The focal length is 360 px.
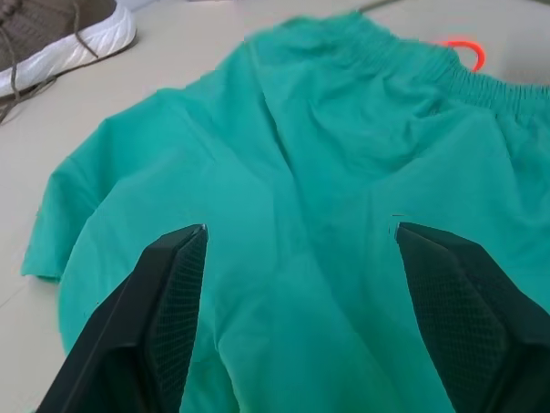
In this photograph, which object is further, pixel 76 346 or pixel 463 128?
pixel 463 128

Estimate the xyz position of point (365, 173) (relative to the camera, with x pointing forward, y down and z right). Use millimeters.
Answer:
(198, -18, 50)

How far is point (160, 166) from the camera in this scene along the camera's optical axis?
20.6 cm

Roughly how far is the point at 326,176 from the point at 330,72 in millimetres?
81

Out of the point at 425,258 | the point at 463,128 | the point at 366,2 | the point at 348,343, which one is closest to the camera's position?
the point at 425,258

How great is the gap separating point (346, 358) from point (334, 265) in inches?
1.80

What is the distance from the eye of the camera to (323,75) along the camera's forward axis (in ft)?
0.78

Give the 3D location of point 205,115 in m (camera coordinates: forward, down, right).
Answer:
(0.236, -0.060, -0.046)

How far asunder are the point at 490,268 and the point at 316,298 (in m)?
0.08

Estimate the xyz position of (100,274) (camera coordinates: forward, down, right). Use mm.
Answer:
(163, 31, -79)

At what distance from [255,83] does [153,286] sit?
0.660 ft

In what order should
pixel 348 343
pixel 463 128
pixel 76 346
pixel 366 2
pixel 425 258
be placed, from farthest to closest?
pixel 366 2, pixel 463 128, pixel 348 343, pixel 425 258, pixel 76 346

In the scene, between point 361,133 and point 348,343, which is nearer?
point 348,343

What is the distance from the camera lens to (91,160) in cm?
21.4

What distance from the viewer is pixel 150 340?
0.200 ft

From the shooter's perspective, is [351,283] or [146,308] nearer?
[146,308]

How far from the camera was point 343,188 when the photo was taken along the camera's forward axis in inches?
7.57

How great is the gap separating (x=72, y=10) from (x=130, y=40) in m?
0.07

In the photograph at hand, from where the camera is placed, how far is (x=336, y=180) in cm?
19.6

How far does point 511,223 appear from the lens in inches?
5.98

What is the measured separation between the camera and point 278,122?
0.708ft

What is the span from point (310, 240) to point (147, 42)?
431 mm

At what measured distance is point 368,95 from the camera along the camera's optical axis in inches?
8.73
